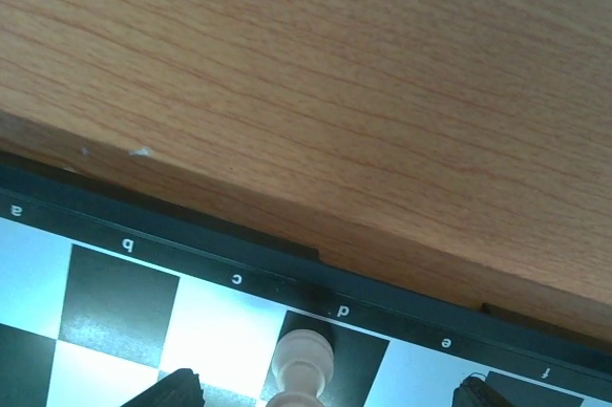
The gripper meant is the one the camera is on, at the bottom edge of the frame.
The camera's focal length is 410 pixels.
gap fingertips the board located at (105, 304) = 7.2 cm
